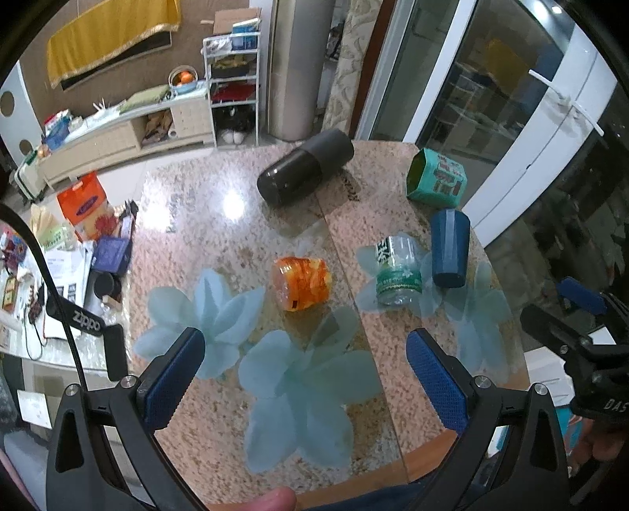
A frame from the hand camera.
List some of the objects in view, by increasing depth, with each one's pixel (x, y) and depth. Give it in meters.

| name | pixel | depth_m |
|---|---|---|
| orange snack bag | [299, 283] | 0.265 |
| clear green plastic container | [399, 283] | 0.284 |
| dark blue cup | [450, 228] | 0.338 |
| black cylindrical bottle | [298, 173] | 0.350 |
| green box | [433, 179] | 0.368 |
| dark blue box | [112, 255] | 0.563 |
| fruit basket | [183, 79] | 1.078 |

